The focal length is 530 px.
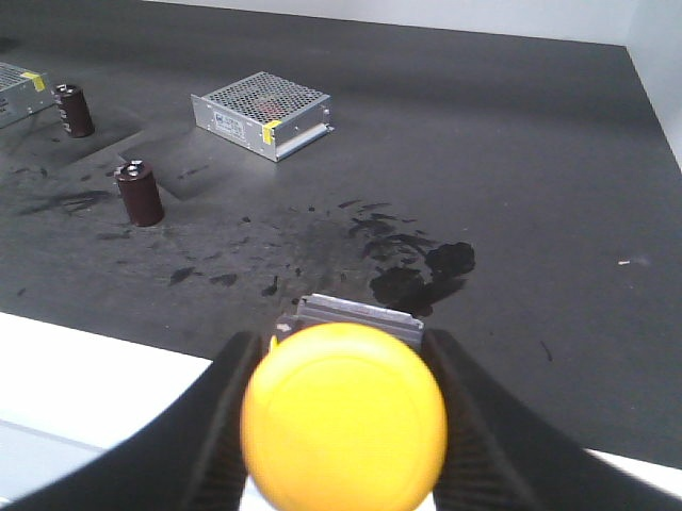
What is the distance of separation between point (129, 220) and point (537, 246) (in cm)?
35.7

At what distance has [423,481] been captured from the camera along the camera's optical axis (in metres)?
0.094

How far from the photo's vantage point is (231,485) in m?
0.088

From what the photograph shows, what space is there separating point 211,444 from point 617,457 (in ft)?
0.969

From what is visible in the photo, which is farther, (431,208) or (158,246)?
(431,208)

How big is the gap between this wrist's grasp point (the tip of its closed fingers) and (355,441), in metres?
0.029

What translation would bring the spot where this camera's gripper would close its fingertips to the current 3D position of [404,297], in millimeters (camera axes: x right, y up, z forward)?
(49, -15, 283)

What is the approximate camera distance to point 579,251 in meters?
0.446

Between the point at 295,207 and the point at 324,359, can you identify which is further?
the point at 295,207

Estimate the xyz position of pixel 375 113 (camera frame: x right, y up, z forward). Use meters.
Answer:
(0.043, 0.154, 0.645)

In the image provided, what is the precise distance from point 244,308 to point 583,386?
0.237 m

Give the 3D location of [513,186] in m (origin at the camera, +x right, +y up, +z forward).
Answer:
(0.170, 0.052, 0.523)

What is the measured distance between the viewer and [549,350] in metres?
0.365

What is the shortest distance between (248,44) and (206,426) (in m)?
0.818

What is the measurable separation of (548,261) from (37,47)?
78.2 centimetres

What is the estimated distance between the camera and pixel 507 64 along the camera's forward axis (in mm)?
768

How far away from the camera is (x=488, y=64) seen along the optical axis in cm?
77.1

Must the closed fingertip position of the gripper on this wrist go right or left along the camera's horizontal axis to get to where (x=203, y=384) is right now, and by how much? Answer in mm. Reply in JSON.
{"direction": "left", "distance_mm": 24}

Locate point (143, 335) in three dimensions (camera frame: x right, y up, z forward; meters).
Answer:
(-0.138, -0.068, 0.371)

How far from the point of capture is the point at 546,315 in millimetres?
390

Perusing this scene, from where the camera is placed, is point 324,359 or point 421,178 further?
point 421,178

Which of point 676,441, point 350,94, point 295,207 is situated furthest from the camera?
point 350,94

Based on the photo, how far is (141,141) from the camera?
1.910 ft

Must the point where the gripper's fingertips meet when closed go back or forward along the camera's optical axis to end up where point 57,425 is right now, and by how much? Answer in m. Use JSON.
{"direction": "forward", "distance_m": 0.177}

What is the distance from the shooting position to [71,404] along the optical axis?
305 millimetres

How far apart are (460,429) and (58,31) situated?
967 mm

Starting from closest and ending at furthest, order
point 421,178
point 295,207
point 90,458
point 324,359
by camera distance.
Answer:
point 324,359 < point 90,458 < point 295,207 < point 421,178
